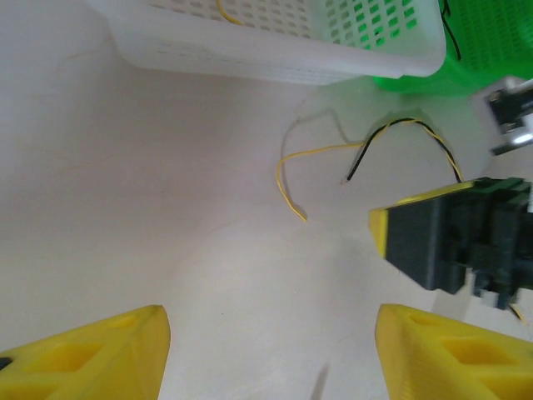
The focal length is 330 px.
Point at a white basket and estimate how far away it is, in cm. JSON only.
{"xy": [341, 37], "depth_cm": 31.2}
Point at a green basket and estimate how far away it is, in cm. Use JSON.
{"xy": [491, 29], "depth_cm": 43.3}
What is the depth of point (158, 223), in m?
0.230
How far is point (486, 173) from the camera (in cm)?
46.0
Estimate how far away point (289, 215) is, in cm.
28.5
